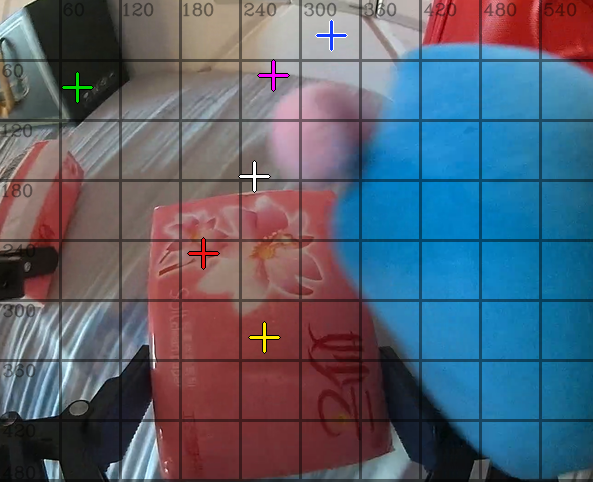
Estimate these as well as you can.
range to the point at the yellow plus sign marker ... 3.7 inches
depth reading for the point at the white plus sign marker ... 7.8 inches
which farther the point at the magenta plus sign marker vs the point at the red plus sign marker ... the point at the magenta plus sign marker
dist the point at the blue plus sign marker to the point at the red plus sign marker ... 10.5 inches
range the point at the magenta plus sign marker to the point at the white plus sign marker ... 6.9 inches
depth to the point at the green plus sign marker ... 8.7 inches
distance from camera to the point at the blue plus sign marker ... 9.4 inches
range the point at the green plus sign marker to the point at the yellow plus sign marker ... 13.8 inches
